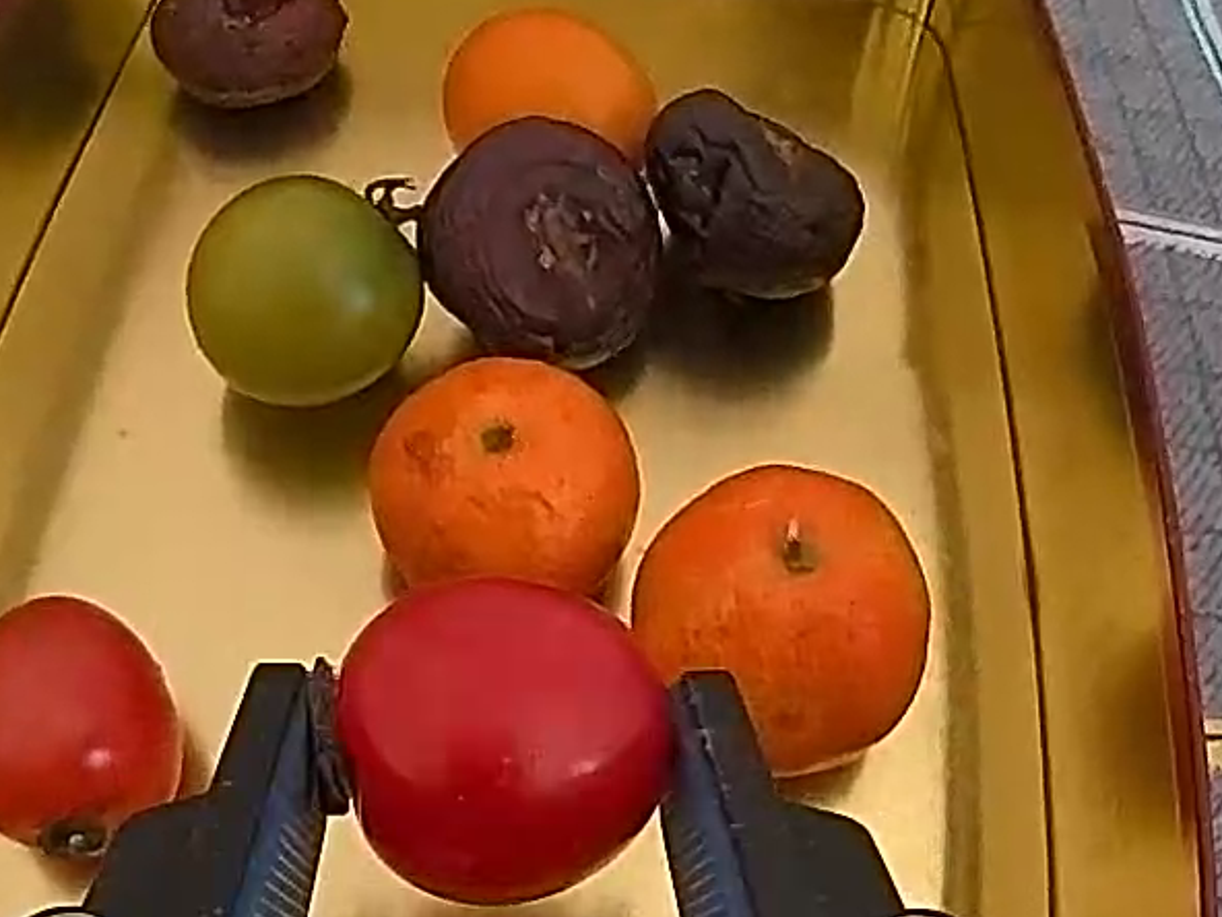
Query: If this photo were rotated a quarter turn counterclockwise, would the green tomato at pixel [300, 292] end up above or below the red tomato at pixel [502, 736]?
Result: below
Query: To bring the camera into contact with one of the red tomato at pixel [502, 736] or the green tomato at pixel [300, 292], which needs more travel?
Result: the green tomato
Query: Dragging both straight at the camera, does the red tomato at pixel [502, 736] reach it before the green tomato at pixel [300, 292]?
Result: yes
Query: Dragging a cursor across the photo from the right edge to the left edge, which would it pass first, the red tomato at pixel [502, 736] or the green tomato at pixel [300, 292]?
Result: the red tomato
